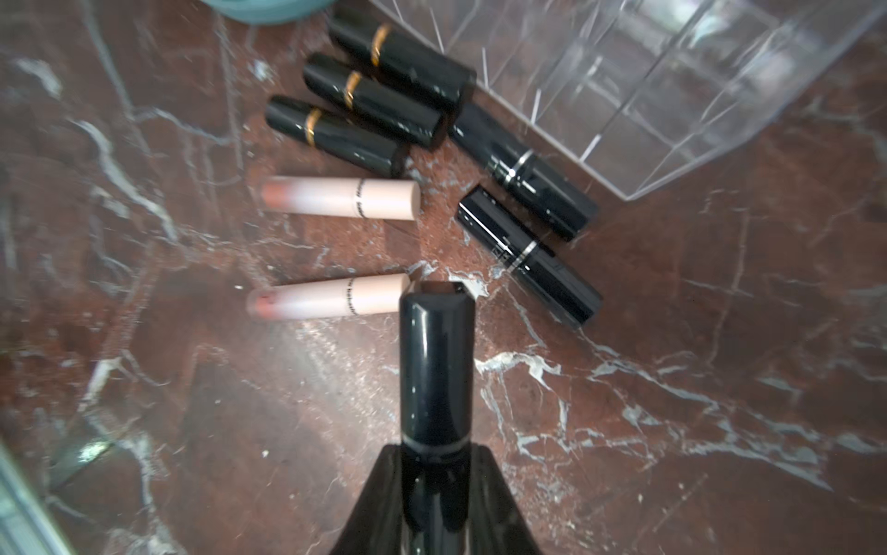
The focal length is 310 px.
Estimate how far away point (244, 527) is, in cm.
20.0
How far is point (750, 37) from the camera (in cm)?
13.4
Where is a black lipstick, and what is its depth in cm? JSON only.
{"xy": [571, 297], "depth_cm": 13.7}
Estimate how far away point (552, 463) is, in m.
0.158
